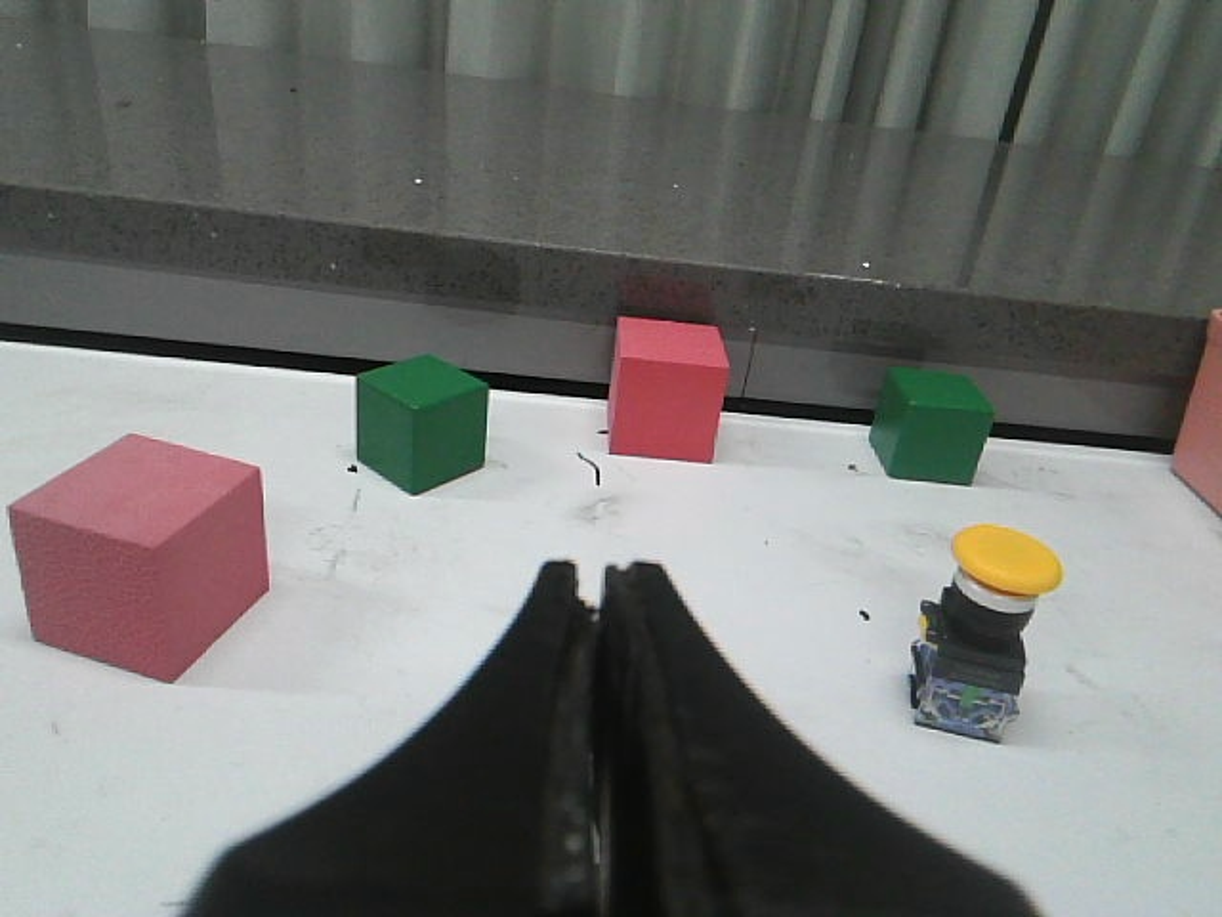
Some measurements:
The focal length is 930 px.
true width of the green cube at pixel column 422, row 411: 6.3 centimeters
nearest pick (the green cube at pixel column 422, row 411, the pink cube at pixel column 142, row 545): The pink cube
